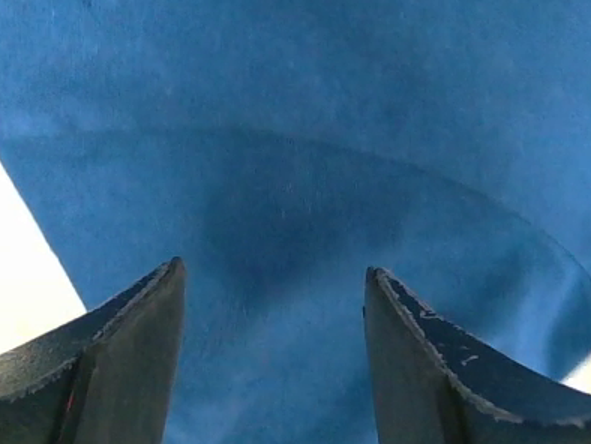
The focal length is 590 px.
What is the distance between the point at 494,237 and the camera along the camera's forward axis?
17.8cm

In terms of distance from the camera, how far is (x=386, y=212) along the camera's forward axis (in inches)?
6.65

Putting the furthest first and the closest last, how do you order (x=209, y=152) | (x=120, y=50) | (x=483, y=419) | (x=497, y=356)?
(x=209, y=152) → (x=120, y=50) → (x=497, y=356) → (x=483, y=419)

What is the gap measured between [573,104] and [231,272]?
10.6cm

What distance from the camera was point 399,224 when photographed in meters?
0.172

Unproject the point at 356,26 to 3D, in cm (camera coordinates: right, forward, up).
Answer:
(1.4, 13.7, 4.6)

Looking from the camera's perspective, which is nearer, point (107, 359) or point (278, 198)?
point (107, 359)

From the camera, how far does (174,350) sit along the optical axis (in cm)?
14.0

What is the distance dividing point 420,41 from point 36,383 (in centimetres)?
11.2

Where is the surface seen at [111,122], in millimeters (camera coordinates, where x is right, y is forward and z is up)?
(-45, 142, 24)

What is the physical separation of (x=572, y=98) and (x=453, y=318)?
0.262 ft

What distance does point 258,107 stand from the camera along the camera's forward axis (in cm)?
14.5

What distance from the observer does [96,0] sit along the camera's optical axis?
4.92 inches

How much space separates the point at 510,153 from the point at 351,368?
0.091m

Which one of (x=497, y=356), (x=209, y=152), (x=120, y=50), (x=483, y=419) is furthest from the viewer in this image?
(x=209, y=152)

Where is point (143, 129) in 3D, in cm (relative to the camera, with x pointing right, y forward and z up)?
(-3.8, 14.5, 2.3)

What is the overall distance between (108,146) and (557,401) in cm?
11.7

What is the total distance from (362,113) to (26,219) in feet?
0.314

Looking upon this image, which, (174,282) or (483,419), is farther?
(174,282)

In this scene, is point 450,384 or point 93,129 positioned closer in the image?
point 450,384

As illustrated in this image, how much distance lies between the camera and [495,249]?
0.181 m

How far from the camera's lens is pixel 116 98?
138 millimetres

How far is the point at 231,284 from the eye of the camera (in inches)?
6.96
